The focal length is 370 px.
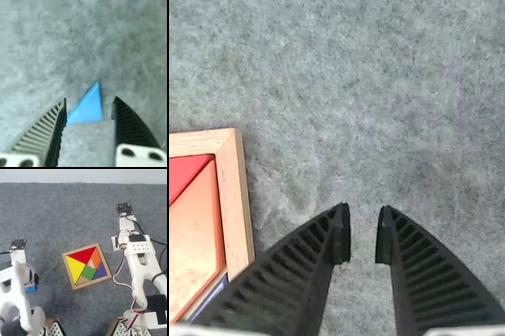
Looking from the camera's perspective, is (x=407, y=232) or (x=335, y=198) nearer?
(x=407, y=232)

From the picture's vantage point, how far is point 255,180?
0.18m

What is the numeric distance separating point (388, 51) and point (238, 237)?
10.8cm

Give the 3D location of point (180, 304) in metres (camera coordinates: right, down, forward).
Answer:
(-0.066, 0.058, 0.171)

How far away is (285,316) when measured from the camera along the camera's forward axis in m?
0.08

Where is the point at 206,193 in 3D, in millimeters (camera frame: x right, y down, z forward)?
(-56, 11, 170)

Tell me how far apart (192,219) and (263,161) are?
1.49 inches

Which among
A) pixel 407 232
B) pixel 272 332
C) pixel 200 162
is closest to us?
pixel 272 332

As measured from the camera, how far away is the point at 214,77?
0.588ft

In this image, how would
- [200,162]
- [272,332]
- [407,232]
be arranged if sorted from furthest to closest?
1. [200,162]
2. [407,232]
3. [272,332]

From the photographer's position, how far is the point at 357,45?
0.17 metres

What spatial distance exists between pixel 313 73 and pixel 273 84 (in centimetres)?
1.9

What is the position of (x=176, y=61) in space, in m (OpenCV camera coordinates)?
(-0.073, -0.049, 0.180)

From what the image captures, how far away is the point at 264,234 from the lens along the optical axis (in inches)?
6.99

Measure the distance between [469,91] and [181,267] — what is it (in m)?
0.15

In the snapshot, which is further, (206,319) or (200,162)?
(200,162)

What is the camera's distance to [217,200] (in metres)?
0.17

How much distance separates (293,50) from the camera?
0.581 feet

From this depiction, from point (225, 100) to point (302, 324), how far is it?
0.12 meters

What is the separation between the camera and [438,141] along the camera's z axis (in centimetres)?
17.2

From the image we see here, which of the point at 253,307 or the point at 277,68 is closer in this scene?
the point at 253,307

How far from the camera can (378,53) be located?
175mm

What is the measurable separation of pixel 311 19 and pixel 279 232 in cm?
10.0
